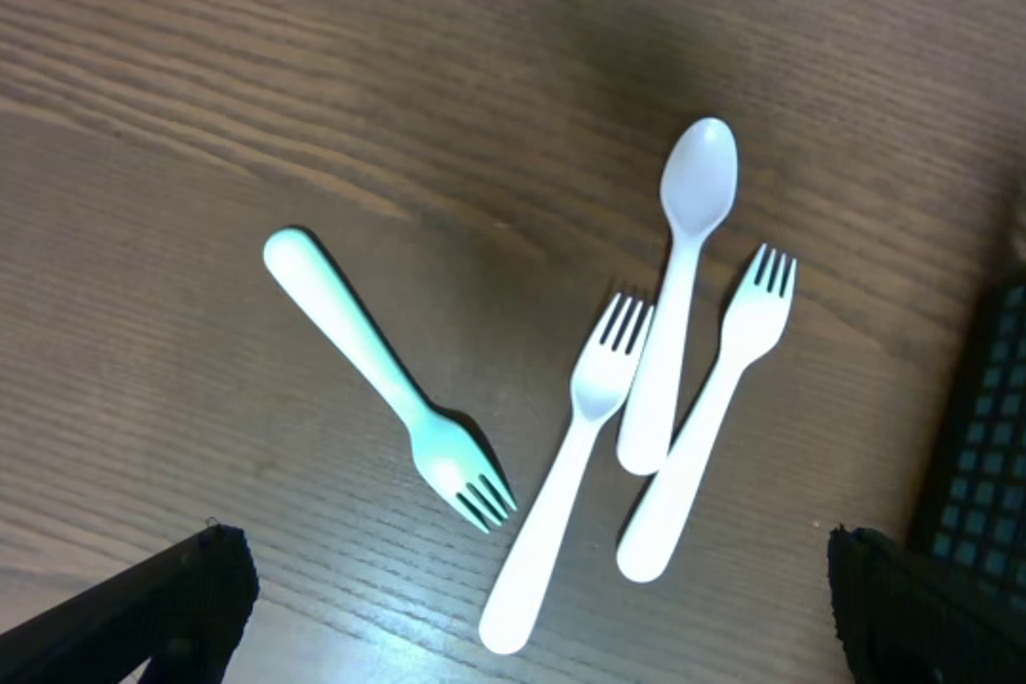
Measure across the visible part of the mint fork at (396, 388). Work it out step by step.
Real span: about 15.8 cm
Edges: (280, 231), (497, 524)
Span in the image = sqrt((497 - 280)^2 + (524 - 231)^2) = 365 px
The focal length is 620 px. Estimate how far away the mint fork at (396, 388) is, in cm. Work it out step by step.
Distance = focal length * real span / span in the image = 620 * 15.8 / 365 = 26.8 cm
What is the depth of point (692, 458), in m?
0.27
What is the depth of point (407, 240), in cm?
27.6
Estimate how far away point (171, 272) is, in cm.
27.0
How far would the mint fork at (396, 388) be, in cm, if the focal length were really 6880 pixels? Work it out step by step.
Distance = focal length * real span / span in the image = 6880 * 15.8 / 365 = 297.8 cm
